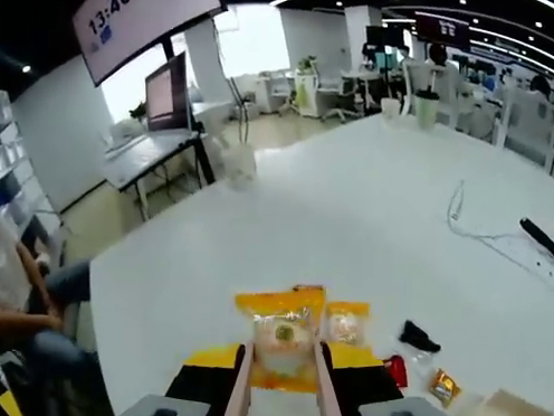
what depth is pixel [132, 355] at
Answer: 0.23 meters.
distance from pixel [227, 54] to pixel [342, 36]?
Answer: 2.98 meters.
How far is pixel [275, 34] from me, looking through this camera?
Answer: 4.13 meters.
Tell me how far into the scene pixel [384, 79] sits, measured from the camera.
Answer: 3.13 meters.
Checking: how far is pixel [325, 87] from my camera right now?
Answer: 3.19 meters.
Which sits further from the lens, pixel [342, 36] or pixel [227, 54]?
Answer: Pixel [342, 36].
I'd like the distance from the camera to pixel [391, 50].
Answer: 2.76 meters.
